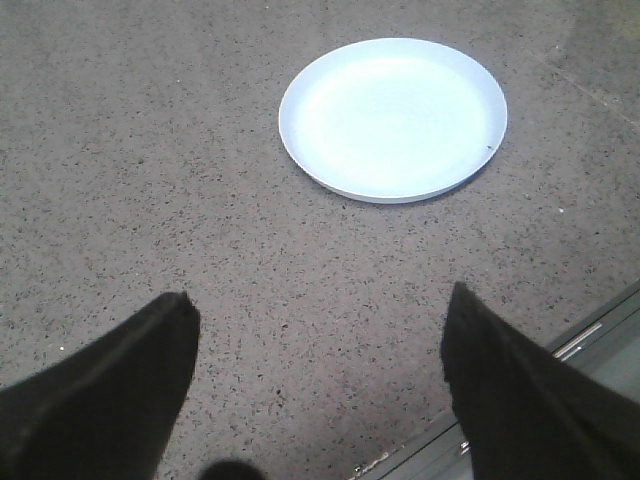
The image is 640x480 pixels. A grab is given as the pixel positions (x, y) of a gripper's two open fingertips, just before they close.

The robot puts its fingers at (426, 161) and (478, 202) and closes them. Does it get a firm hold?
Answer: Yes

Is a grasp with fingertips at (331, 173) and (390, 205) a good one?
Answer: No

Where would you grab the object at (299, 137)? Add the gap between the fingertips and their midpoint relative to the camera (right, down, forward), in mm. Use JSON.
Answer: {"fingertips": [[353, 146], [354, 224]], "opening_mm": 77, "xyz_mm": [26, -27, 379]}

